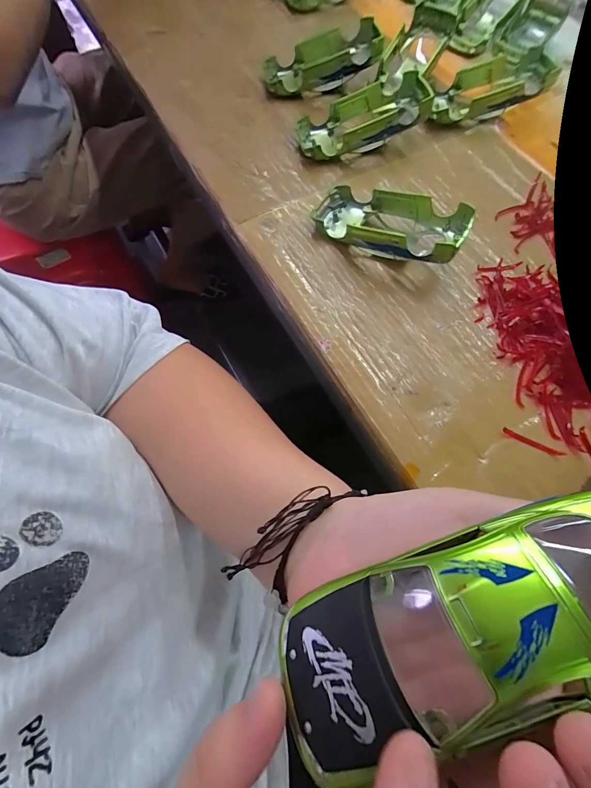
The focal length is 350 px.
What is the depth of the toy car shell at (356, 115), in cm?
36.8
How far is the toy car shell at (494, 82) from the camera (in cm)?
39.1
